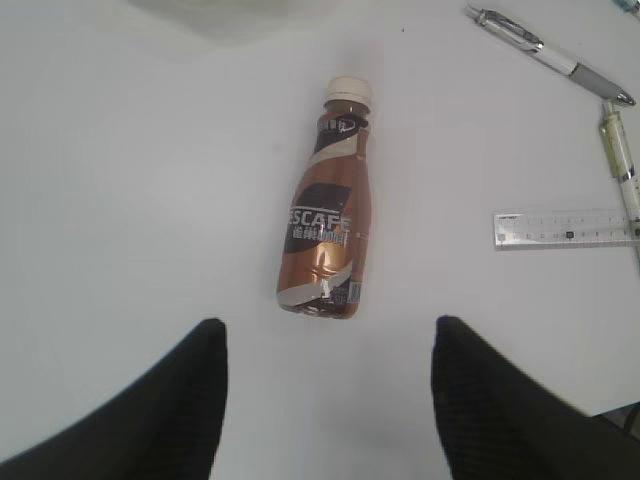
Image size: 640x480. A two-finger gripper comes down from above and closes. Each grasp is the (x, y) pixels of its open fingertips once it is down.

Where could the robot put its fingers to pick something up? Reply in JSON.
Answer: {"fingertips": [[280, 187], [384, 205]]}

